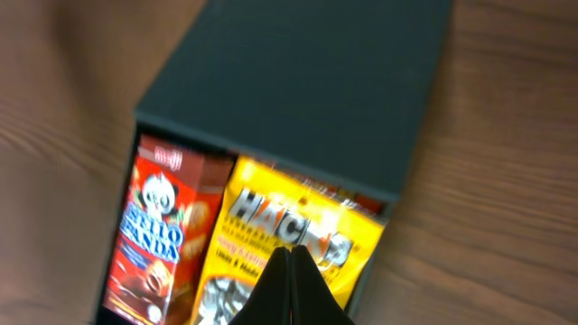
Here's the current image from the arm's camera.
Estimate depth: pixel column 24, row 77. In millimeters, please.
368
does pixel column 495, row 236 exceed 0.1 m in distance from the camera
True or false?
True
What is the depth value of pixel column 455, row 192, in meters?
0.233
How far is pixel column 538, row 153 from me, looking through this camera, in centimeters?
21.6
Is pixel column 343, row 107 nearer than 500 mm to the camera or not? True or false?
True
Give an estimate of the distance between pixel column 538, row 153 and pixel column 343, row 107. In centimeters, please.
15.4
